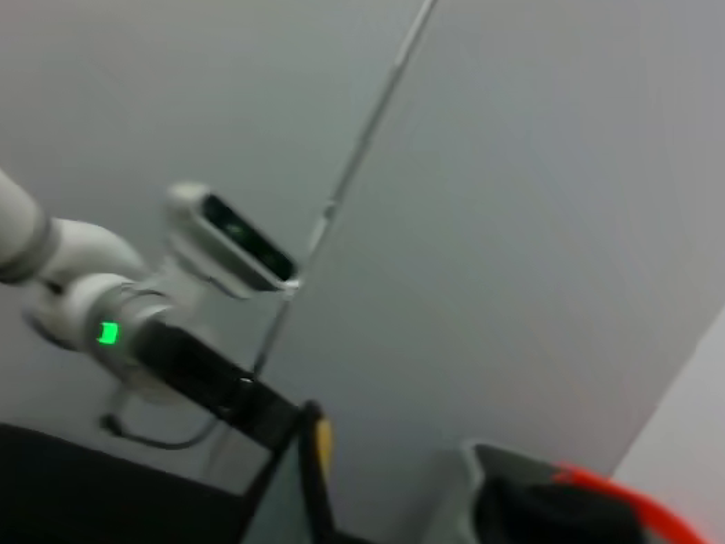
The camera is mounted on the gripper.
The surface at <308, 307> lies at roughly 77.1 cm from the camera.
From where the picture was taken, the surface at <635, 294> is about 80.4 cm away.
The distance from the surface at <412, 62> to the surface at <151, 24> is 21.3 cm.
The distance from the camera to the surface at <249, 485> is 83.2 cm.
Relative to the camera, the surface at <566, 47> sits at a depth of 71.2 cm.
Along the camera's viewing axis, the surface at <412, 62> is 70.3 cm out.
Between the surface at <707, 217> and the surface at <151, 24>, the one that comes first in depth is the surface at <151, 24>.
A string stretched from the surface at <635, 294> to the surface at <707, 217> would measure 9.4 cm.
